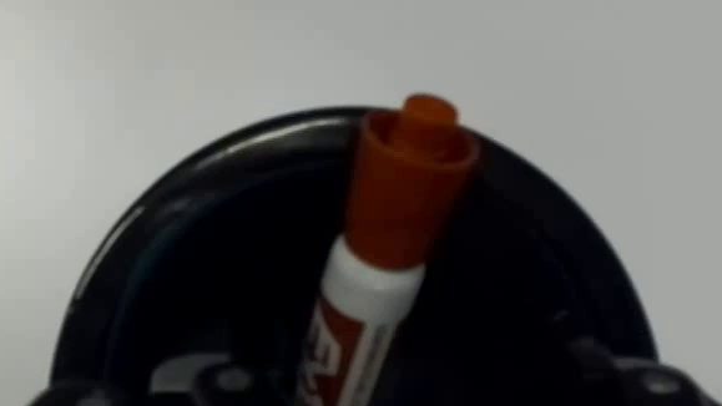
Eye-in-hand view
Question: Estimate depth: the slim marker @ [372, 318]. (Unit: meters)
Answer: 0.156 meters, roughly.

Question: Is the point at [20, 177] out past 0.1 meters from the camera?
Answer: yes

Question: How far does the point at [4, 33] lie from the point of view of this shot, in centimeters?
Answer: About 24.5 centimeters from the camera.

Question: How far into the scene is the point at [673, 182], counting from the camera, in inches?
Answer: I'd estimate 10.9 inches.

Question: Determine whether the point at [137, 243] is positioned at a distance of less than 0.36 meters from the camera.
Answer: yes

